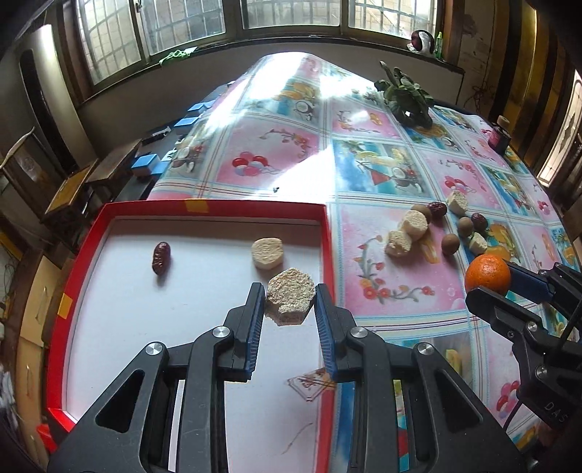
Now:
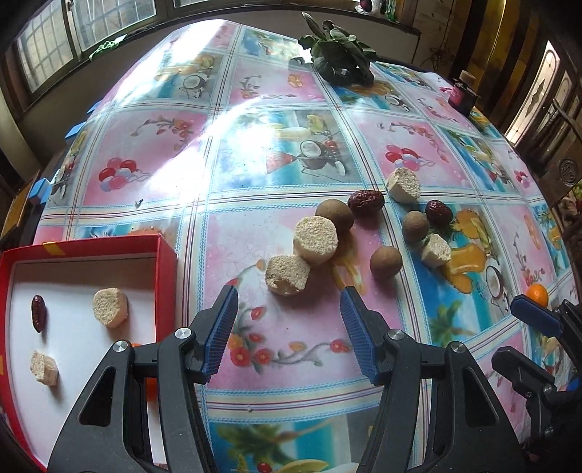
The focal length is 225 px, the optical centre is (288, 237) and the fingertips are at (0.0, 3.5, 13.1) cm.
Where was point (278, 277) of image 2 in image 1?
[395, 243]
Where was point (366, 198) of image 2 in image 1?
[437, 206]
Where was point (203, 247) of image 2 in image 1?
[340, 223]
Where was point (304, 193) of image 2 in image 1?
[399, 200]
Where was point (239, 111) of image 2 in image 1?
[342, 138]
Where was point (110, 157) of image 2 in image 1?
[241, 150]
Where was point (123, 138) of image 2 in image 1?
[252, 139]
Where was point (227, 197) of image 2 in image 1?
[350, 195]
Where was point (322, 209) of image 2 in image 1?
[415, 208]
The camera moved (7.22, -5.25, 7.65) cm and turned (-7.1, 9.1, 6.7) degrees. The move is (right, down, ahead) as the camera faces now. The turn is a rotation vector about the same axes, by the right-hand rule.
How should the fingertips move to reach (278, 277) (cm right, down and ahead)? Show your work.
In image 1: (395, 243)
Lens distortion: too large to triangulate
Estimated depth ≈ 12.7 cm
Right of the camera = (x - centre x) · depth / focal length = (278 - 288) · 12.7 / 225 = -0.6 cm
Down from the camera = (y - centre y) · depth / focal length = (277 - 237) · 12.7 / 225 = 2.3 cm
Offset = (right, down, depth) - fingertips = (-0.6, 2.3, 12.7) - (0.0, 3.5, 13.1) = (-0.6, -1.2, -0.4) cm
If I closed now, would that point be between the fingertips? maybe
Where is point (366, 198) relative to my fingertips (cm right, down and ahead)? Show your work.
In image 1: (437, 206)
Lens distortion: too large to triangulate
Estimated depth ≈ 15.4 cm
Right of the camera ≈ 5.7 cm
Down from the camera ≈ -2.9 cm
Offset = (right, down, depth) - fingertips = (5.7, -2.9, 15.4) - (0.0, 3.5, 13.1) = (5.7, -6.4, 2.3) cm
If I closed now, would that point be between the fingertips? no
